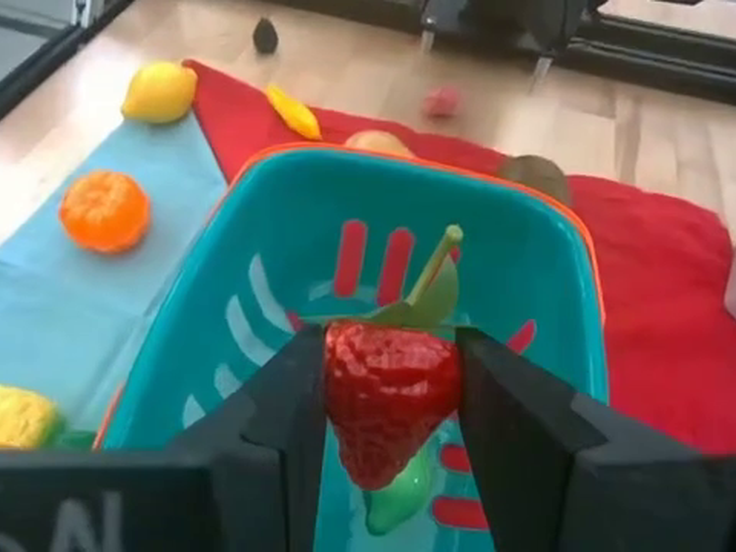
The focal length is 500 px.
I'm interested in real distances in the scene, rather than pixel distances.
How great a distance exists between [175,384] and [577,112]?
0.396 metres

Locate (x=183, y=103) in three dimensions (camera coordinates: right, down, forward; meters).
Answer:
(-0.142, -0.132, 0.370)

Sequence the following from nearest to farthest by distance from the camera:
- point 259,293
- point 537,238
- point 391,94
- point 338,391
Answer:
point 338,391 → point 537,238 → point 259,293 → point 391,94

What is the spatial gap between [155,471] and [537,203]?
0.768ft

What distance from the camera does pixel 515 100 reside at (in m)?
0.439

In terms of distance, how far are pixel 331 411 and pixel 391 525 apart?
0.164 m

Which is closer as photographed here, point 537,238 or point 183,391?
point 183,391

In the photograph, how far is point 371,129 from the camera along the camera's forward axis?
0.400 m

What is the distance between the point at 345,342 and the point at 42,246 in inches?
11.65

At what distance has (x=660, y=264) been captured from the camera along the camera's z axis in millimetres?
345

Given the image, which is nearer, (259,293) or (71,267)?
(259,293)

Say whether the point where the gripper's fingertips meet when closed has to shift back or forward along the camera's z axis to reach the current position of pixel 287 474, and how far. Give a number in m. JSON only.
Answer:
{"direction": "back", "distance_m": 0.048}

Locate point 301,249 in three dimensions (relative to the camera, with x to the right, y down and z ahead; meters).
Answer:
(-0.039, -0.015, 0.283)

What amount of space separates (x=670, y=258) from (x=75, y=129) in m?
0.446

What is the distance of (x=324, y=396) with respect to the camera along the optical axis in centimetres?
9.6

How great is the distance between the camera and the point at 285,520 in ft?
0.208

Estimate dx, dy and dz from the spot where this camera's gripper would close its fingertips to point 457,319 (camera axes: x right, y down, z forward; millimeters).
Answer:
(49, 8, 186)

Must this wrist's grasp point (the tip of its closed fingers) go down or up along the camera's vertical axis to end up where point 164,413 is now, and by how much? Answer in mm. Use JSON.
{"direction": "down", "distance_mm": 36}

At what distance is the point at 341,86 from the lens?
43.0 centimetres

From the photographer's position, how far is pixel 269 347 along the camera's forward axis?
280 mm

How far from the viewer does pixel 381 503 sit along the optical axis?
23.1cm

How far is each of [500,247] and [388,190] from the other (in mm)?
65

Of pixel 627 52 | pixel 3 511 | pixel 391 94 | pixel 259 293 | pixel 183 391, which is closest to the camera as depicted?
pixel 3 511

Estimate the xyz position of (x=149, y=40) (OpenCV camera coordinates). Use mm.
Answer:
(-204, -219, 446)

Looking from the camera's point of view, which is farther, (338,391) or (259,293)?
(259,293)

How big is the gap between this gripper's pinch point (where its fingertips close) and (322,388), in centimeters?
1.9

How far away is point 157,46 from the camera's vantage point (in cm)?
44.2
